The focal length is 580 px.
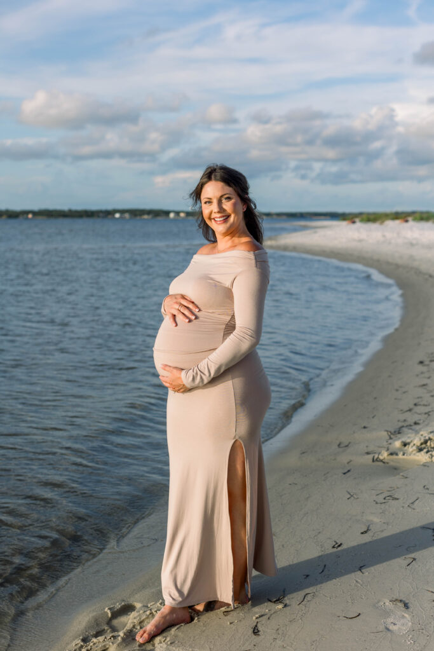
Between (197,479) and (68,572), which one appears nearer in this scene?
(197,479)

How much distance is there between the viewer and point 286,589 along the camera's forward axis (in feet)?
11.1

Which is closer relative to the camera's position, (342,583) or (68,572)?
(342,583)

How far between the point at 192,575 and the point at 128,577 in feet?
3.58

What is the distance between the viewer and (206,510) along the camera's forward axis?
10.0ft

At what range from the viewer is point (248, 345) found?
2.92m

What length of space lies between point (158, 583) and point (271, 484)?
1.77 metres

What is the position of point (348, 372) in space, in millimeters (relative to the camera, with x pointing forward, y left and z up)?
(9766, -2200, -792)

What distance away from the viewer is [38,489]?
5371 millimetres

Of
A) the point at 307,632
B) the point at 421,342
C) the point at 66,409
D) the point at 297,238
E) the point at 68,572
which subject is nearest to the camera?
the point at 307,632

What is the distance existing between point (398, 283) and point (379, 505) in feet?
62.9

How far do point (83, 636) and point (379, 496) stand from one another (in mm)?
2401

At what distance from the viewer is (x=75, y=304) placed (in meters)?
18.7

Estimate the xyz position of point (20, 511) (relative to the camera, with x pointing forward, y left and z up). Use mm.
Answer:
(4941, 1662, -1573)

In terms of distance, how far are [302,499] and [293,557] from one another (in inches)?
42.0

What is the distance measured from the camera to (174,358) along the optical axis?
3102 mm

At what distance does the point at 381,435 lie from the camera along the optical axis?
6.22 metres

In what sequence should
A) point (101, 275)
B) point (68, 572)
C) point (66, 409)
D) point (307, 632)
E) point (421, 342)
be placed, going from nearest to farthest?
point (307, 632)
point (68, 572)
point (66, 409)
point (421, 342)
point (101, 275)

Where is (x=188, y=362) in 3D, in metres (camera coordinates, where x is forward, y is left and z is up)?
(3.07, 0.15, -0.19)

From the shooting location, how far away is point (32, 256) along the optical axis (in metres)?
44.6

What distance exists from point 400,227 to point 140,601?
48801mm

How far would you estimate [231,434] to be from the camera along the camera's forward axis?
3.00 metres
